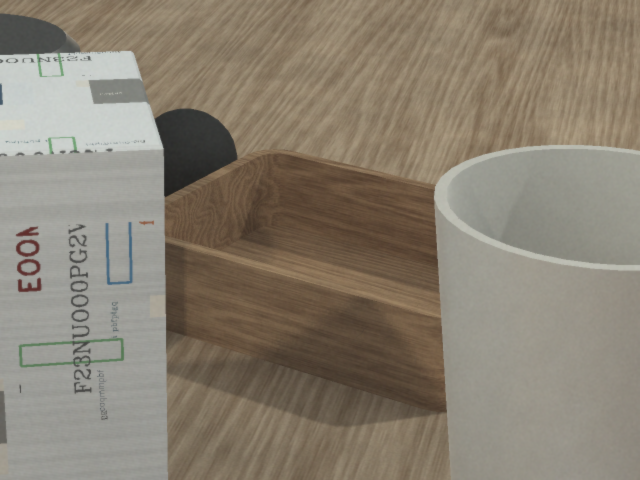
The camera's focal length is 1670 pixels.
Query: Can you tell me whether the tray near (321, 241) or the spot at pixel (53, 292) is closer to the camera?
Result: The spot at pixel (53, 292).
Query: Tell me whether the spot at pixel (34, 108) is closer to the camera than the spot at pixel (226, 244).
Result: Yes.
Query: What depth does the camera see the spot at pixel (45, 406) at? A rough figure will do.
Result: 0.36 m.
